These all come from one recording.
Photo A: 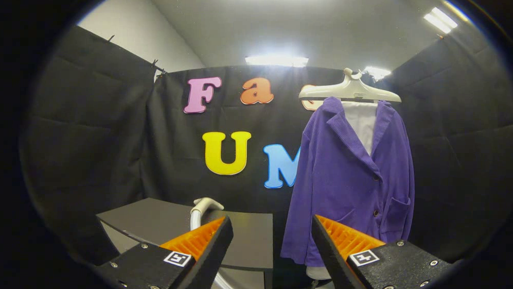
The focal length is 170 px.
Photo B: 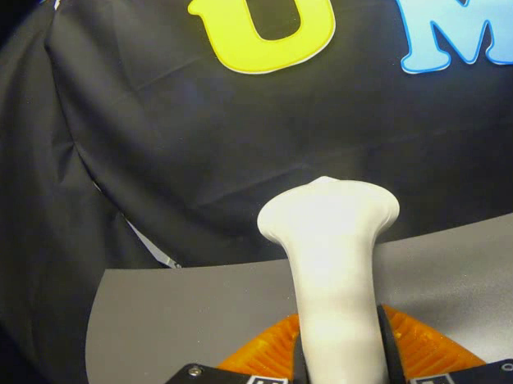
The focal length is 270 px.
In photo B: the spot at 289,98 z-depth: 56.7 cm
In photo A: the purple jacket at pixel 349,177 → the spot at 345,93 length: 30.7 cm
